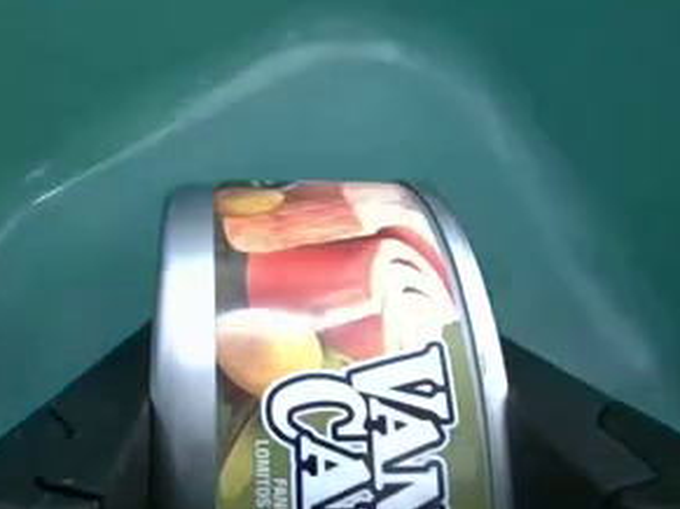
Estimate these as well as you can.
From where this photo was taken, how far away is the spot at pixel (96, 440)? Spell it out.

Sixty-six millimetres.

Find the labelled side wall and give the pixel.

(321, 304)

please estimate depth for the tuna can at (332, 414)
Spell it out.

Seventy-four millimetres.

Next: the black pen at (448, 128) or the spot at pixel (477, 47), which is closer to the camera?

No black pen in view.

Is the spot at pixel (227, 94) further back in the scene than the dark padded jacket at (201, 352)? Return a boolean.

Not in view.

